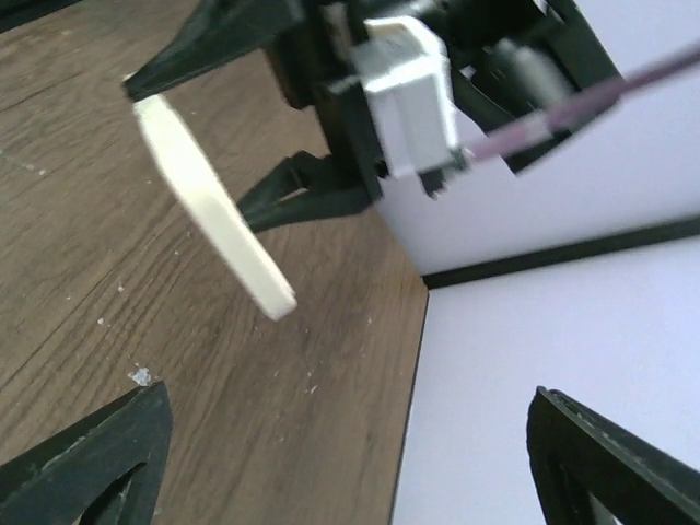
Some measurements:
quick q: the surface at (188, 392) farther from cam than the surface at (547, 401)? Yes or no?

Yes

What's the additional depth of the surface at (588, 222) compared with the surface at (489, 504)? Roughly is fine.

20 cm

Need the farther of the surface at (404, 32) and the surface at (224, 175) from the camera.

The surface at (224, 175)

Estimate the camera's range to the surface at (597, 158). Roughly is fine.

70 cm

